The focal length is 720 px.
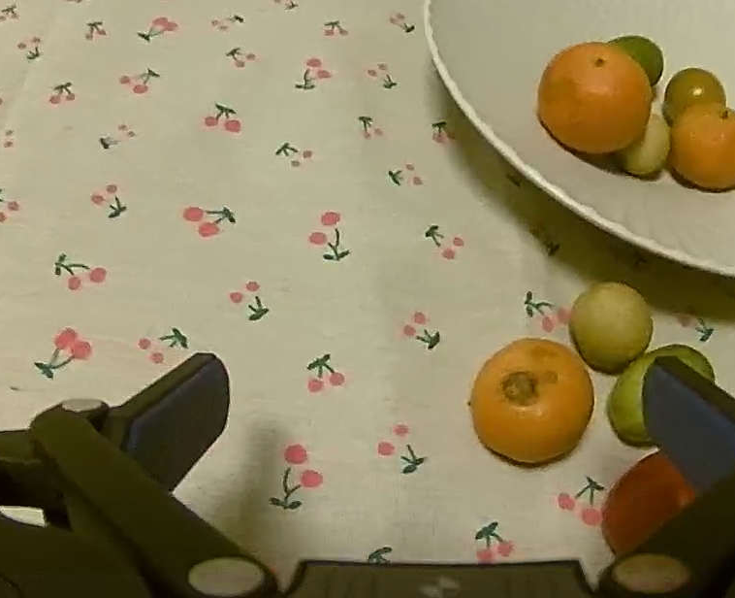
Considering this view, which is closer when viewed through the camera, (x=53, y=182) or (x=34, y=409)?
(x=34, y=409)

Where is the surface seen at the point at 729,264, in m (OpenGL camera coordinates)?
(0.111, 0.008, -0.204)

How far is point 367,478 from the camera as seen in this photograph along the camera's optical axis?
7.49 inches

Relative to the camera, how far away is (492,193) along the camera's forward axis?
25.1 cm

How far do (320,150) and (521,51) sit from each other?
0.325ft

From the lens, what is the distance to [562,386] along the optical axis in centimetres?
18.6

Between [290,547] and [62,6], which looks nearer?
[290,547]

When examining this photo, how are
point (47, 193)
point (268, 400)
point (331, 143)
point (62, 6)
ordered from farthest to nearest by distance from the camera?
1. point (62, 6)
2. point (331, 143)
3. point (47, 193)
4. point (268, 400)

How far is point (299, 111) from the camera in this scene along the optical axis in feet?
0.85

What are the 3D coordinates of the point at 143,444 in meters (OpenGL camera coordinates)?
(-0.034, -0.023, -0.105)

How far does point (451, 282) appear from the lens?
0.23m

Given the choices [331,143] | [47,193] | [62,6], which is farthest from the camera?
[62,6]

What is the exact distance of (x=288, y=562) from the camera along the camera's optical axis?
17.5 cm

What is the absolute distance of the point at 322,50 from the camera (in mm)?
278

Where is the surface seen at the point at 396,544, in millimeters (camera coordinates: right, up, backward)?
(6, -64, -180)

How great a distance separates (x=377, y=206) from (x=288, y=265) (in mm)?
37

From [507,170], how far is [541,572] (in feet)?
0.71

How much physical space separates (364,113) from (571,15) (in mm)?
119

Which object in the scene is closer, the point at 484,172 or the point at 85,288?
the point at 85,288

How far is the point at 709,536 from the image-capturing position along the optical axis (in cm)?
6.5

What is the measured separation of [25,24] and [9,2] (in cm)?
2.1

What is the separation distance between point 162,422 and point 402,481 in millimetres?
93

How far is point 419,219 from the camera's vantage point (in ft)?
0.78
